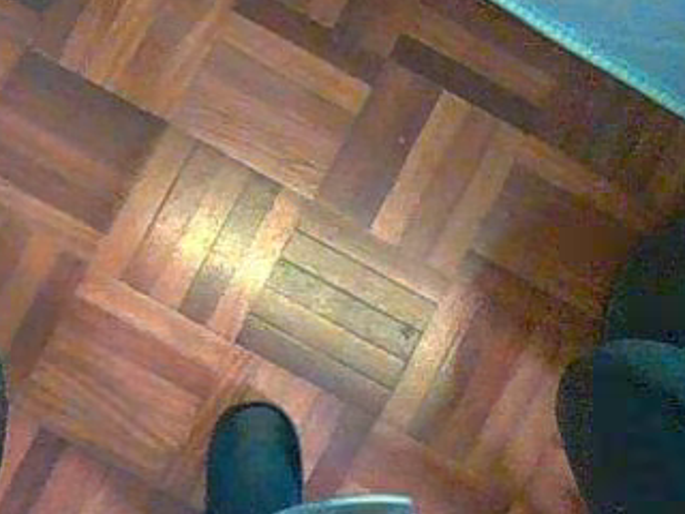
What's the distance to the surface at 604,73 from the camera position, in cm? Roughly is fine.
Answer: 70 centimeters.
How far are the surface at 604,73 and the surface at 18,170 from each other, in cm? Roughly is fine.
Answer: 45 centimeters.
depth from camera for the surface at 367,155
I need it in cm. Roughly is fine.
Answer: 67 centimeters.
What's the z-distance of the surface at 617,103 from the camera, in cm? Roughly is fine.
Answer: 70 centimeters.
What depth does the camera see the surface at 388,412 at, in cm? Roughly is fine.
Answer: 66 centimeters.
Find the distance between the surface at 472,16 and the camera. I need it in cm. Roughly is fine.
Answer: 69 centimeters.
